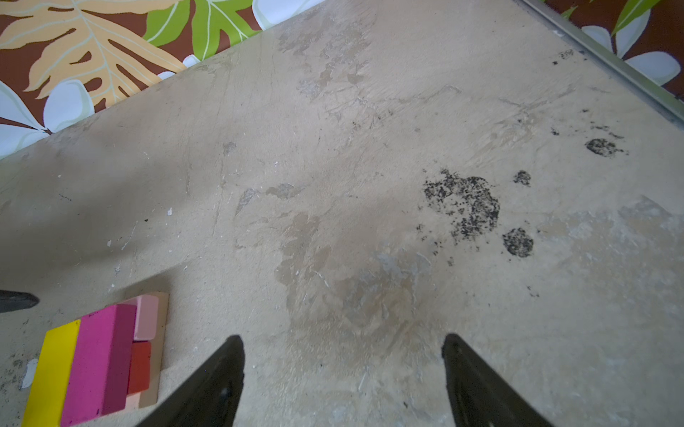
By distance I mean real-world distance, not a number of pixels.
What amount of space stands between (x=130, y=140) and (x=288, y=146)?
231 mm

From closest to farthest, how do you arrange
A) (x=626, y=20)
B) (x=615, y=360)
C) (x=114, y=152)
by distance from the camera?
(x=615, y=360)
(x=626, y=20)
(x=114, y=152)

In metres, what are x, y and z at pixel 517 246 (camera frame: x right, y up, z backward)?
(0.119, -0.021, -0.165)

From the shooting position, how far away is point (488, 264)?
0.540 ft

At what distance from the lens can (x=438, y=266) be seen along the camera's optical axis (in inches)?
6.73

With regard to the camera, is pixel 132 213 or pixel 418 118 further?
pixel 132 213

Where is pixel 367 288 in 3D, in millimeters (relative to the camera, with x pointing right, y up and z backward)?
(18, -51, -176)

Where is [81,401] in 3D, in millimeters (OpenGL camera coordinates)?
(-158, -106, -146)

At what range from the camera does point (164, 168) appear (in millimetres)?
276

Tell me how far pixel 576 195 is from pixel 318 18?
34.3 centimetres

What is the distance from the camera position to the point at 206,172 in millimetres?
258

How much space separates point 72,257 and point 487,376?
37.3 centimetres

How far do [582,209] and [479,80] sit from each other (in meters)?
0.134

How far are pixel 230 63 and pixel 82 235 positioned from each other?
261 mm

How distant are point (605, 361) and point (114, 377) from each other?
0.291 meters

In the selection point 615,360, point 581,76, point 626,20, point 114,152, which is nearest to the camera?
point 615,360

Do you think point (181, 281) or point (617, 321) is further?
point (181, 281)

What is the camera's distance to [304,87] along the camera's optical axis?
276mm

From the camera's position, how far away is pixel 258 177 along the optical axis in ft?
0.786

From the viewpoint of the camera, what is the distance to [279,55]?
1.022 ft

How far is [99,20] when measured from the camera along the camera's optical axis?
31.1cm

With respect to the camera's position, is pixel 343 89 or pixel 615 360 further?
pixel 343 89

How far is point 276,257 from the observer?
0.661ft
